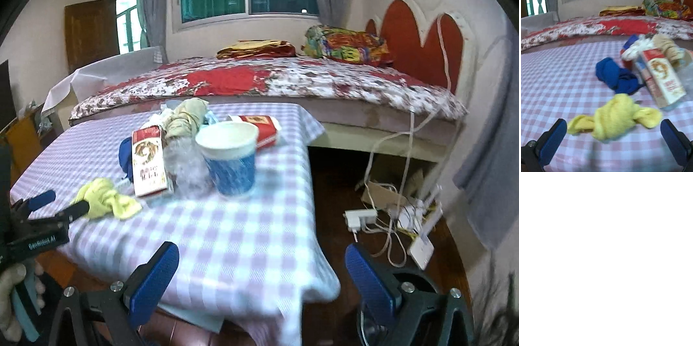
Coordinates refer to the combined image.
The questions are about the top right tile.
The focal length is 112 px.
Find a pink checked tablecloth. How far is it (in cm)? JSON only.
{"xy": [533, 80], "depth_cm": 31.0}
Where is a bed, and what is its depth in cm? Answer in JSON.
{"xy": [616, 27], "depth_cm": 53.0}
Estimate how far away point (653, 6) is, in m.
1.113
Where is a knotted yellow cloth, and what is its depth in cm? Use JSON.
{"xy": [616, 120], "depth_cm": 13.7}
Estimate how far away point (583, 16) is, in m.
1.755
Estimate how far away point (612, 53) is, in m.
0.405
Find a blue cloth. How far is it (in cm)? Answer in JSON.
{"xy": [616, 76], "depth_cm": 23.0}
